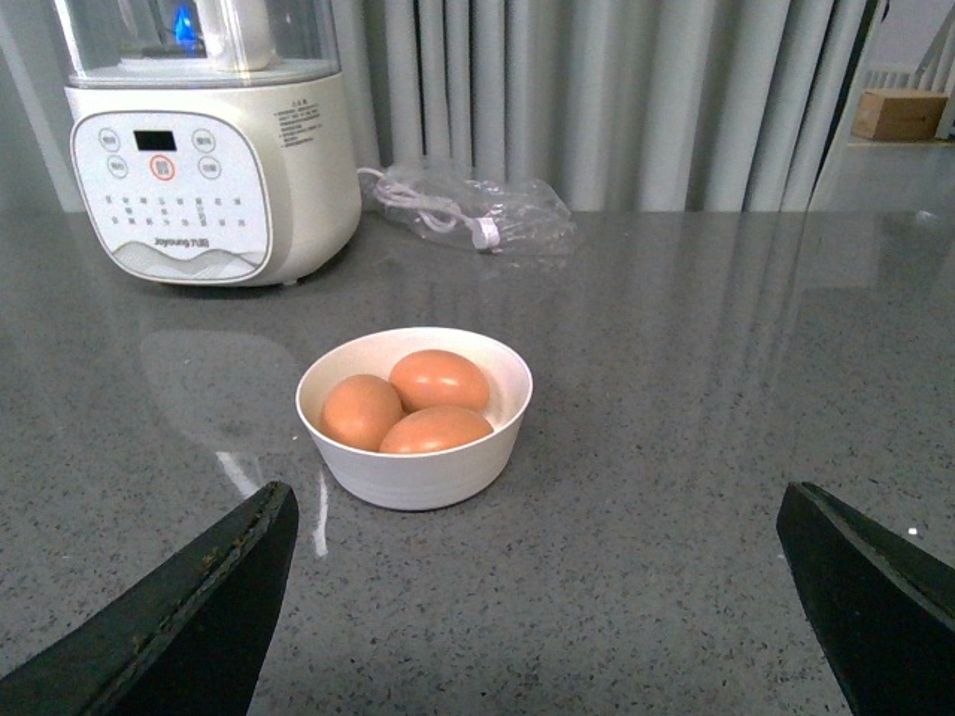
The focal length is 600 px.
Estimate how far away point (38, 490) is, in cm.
30.1
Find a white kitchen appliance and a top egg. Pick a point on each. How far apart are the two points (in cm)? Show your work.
White kitchen appliance: at (214, 163), depth ≈ 42.7 cm
Top egg: at (433, 376), depth ≈ 31.6 cm
Gap in the image plane ≈ 22.6 cm
Depth gap = 42.7 - 31.6 = 11.1 cm
Total distance = √(gap in the image plane² + depth gap²) = √(22.6² + 11.1²) = 25.2 cm
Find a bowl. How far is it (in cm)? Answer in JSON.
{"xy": [429, 481], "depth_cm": 26.3}
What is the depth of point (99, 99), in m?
0.418
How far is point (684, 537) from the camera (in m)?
0.270
